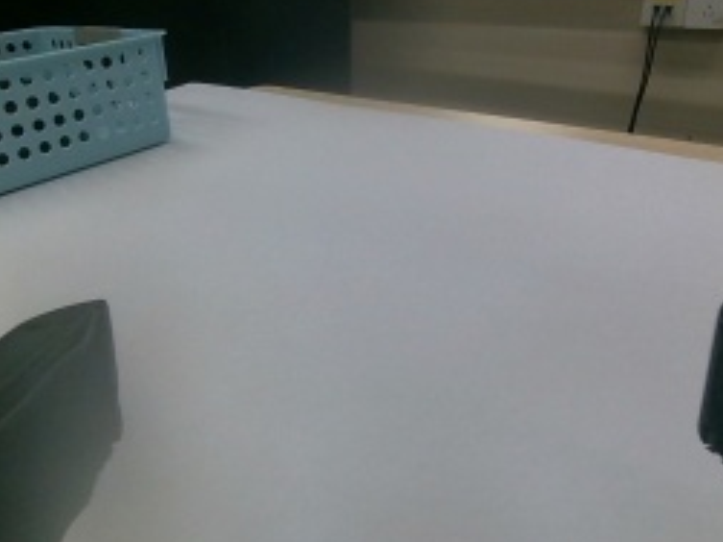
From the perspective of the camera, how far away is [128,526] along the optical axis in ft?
0.590

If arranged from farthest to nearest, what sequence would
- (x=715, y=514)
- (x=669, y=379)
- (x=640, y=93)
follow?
(x=640, y=93), (x=669, y=379), (x=715, y=514)

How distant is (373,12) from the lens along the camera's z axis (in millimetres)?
1640

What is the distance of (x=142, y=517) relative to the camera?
18.2 cm

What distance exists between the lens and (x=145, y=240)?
1.143ft

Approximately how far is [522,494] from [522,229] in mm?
181

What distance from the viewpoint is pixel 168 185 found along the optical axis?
0.422 m

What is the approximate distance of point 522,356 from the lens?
0.792 feet

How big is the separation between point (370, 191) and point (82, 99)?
8.63 inches

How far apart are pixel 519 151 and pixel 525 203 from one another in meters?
0.094

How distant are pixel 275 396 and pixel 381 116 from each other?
1.213 feet

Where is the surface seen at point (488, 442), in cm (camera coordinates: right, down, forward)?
(4.1, 5.6, 20.2)

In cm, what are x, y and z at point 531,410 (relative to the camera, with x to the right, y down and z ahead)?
(5.8, 4.8, 21.4)

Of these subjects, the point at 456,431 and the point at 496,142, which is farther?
the point at 496,142

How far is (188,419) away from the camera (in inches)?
8.64

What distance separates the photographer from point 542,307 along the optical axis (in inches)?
10.63

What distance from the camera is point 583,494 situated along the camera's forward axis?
0.182m

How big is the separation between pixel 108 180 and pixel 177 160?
5.4 centimetres

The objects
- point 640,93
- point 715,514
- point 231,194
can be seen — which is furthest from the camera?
point 640,93

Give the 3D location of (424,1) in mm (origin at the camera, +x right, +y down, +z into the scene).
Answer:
(156, -665, 1555)

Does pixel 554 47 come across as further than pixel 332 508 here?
Yes

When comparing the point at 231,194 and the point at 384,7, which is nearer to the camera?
the point at 231,194

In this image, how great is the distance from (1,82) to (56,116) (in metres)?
0.041
